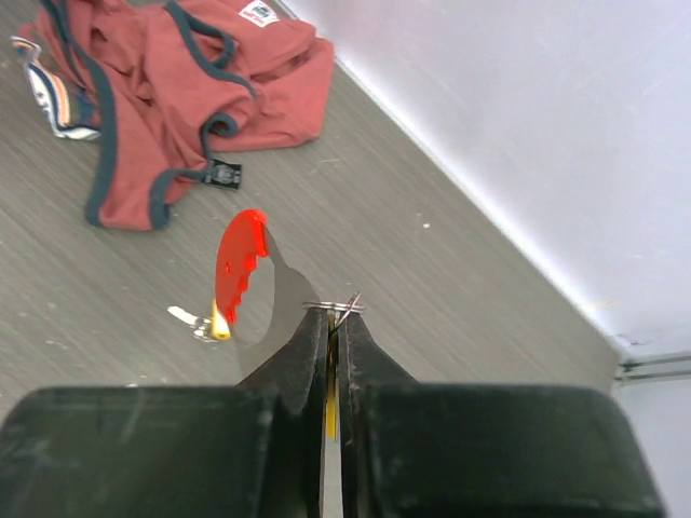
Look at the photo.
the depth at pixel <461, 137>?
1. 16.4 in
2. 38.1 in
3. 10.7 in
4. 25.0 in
4.
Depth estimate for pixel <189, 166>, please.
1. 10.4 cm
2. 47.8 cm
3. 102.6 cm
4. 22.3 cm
2.
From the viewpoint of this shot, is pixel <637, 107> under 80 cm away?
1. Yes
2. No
1.
